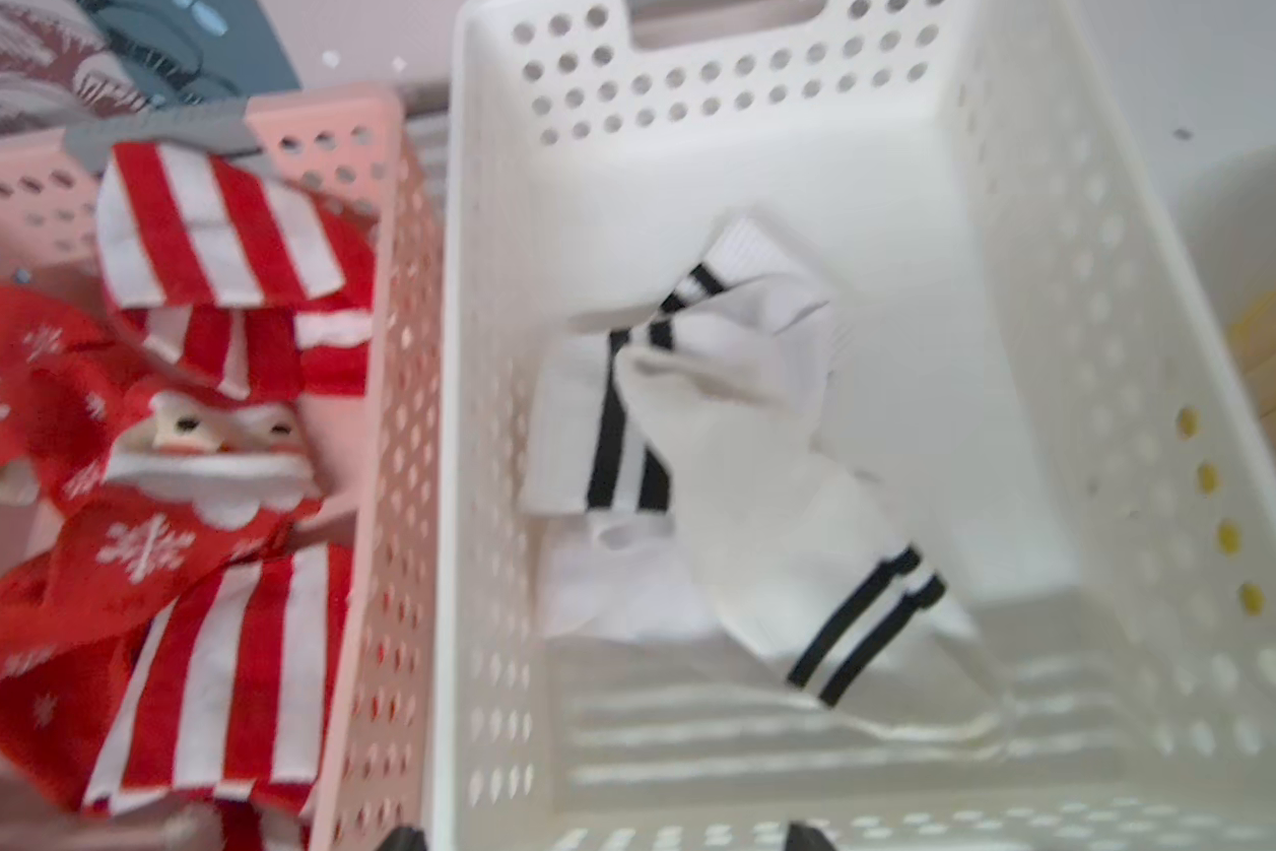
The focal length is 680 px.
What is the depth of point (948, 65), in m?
0.287
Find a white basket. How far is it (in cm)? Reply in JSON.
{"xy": [909, 125], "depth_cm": 30.7}
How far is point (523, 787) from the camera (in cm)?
21.3
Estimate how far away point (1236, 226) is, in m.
0.275
